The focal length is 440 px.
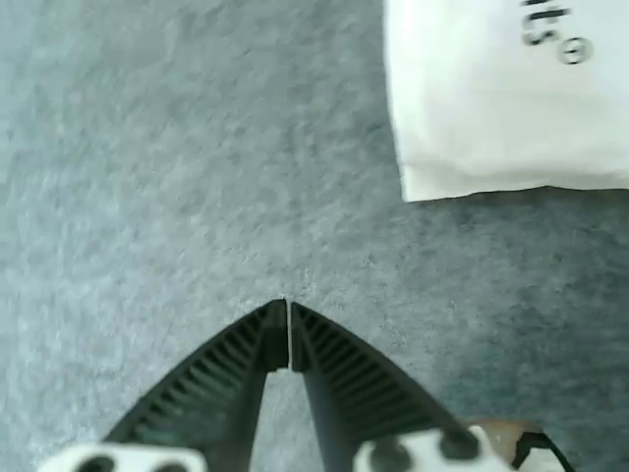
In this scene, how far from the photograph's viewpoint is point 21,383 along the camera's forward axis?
282 mm

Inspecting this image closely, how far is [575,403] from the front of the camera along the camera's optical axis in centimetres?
21.9

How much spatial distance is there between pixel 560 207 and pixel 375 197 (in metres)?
0.09

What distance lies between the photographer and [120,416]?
27.0 cm

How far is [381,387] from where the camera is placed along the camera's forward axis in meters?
0.10

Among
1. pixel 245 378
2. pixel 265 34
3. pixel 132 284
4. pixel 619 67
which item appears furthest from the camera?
pixel 132 284

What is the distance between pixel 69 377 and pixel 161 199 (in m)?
0.13

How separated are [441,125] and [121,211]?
0.18 meters

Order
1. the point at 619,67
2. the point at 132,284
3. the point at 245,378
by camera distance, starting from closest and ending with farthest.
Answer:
1. the point at 245,378
2. the point at 619,67
3. the point at 132,284

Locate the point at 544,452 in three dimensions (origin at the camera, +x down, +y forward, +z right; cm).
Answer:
(10.7, 22.0, 11.5)

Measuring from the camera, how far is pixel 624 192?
0.684 feet

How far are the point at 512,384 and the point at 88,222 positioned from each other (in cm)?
25.0

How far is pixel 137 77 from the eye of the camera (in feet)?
0.82

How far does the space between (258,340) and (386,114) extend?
0.15 meters

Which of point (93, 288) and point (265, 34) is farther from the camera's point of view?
point (93, 288)

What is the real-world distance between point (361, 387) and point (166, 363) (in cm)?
19.6

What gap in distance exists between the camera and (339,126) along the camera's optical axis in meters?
0.23

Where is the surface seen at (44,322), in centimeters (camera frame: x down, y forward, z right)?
(5.3, 27.5, -16.5)

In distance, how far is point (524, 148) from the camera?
0.677 ft

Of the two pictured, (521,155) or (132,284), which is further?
(132,284)

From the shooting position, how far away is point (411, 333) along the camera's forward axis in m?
0.23

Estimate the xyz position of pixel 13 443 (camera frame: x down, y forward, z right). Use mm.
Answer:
(135, 287, -195)

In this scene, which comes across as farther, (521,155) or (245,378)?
(521,155)
